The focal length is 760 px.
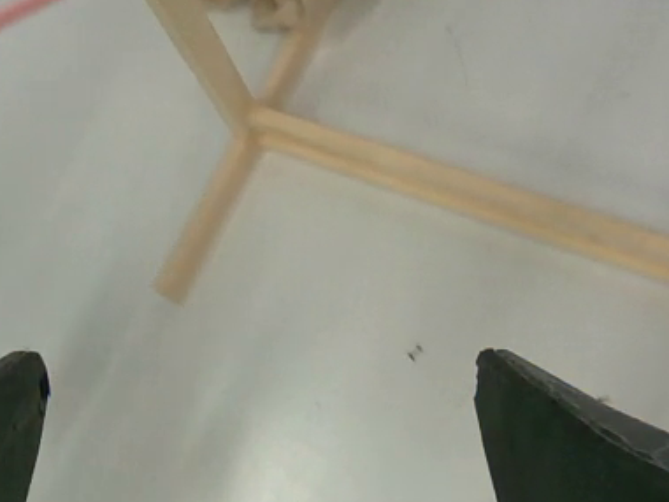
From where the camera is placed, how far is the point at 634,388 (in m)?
0.47

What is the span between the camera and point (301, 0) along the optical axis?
1.771 ft

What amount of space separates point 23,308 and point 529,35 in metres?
0.42

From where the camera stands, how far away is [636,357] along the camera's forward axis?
1.549 feet

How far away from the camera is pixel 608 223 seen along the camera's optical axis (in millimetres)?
462

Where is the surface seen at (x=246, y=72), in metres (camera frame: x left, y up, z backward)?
(0.069, 0.138, -0.589)

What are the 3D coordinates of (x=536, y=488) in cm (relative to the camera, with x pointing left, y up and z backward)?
(-3.1, -3.7, -11.8)

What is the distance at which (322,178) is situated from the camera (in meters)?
0.55

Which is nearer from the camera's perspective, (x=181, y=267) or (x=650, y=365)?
(x=650, y=365)

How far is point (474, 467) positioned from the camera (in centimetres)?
46.7

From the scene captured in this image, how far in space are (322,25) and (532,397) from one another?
0.50m

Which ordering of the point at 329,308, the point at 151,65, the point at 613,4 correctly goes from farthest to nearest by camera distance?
the point at 151,65
the point at 613,4
the point at 329,308

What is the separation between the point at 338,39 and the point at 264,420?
0.29 meters

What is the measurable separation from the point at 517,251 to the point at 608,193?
2.70 inches

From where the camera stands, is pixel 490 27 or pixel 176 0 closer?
pixel 176 0

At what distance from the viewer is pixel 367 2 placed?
588 millimetres

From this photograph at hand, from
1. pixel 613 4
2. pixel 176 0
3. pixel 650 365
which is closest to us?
pixel 176 0

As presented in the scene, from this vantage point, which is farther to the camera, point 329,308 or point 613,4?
point 613,4

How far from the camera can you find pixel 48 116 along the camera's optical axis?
611 mm

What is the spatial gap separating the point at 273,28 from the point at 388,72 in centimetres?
10.1

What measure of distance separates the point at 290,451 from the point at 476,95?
27.7 cm

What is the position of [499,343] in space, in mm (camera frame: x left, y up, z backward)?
(-103, -59, -488)

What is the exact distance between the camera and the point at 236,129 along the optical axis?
53.0 centimetres
